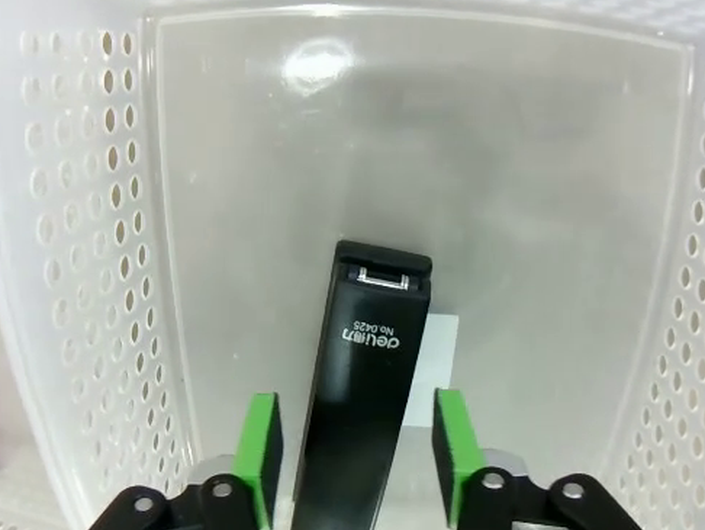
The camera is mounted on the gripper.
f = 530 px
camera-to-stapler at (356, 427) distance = 6.1 in
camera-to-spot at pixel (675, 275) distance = 6.4 in
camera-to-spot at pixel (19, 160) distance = 4.3 in
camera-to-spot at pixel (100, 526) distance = 3.4 in
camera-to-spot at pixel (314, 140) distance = 6.6 in
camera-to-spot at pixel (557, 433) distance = 7.8 in
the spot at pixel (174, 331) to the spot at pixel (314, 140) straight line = 3.6 in
